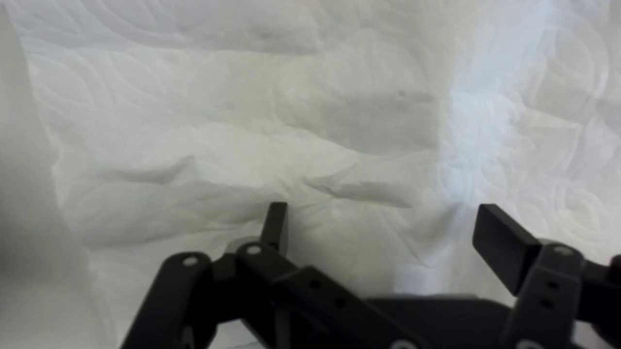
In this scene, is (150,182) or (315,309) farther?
(150,182)

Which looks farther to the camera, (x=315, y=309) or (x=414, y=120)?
(x=414, y=120)

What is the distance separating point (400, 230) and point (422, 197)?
0.020 m

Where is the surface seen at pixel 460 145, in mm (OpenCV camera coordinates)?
(70, -15, 168)

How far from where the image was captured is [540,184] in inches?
7.05

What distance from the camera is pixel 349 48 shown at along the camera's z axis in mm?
156

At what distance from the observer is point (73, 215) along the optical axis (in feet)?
0.556

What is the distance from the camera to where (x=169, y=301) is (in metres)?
0.091

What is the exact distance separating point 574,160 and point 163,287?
0.629ft

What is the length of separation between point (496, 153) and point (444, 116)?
0.109 feet

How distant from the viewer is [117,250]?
0.576 ft

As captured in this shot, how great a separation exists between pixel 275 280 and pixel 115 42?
0.125m

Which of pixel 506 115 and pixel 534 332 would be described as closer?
pixel 534 332

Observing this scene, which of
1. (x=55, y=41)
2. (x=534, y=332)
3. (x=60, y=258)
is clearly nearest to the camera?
(x=534, y=332)

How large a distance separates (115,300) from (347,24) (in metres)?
0.177

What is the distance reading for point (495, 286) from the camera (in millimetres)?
194

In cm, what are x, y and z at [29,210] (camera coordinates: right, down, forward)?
(-13.3, 1.6, 16.8)

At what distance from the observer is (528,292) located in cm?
8.9

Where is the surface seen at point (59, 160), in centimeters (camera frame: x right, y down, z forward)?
(-11.5, -0.7, 16.2)

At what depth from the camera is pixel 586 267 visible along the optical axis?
0.112 m

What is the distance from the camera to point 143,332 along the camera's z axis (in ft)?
0.266

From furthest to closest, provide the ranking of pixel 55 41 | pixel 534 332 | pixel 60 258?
pixel 60 258 → pixel 55 41 → pixel 534 332

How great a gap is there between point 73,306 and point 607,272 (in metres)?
0.233
